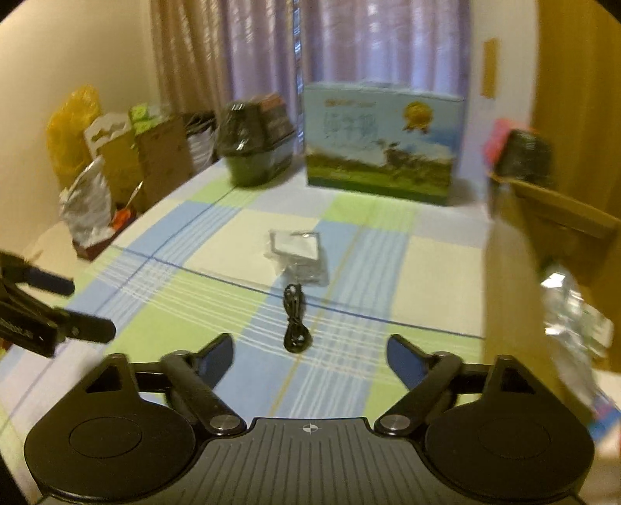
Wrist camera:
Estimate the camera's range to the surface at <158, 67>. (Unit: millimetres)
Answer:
Maybe 1329 mm.
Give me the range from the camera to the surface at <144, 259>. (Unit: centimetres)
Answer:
40.8 cm or so.
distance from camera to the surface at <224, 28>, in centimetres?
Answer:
109.9 cm from the camera.
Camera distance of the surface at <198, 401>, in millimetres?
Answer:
I'd say 64 mm.
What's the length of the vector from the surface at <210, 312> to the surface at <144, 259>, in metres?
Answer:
Approximately 0.180 m.
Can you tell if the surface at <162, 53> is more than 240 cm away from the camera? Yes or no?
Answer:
no
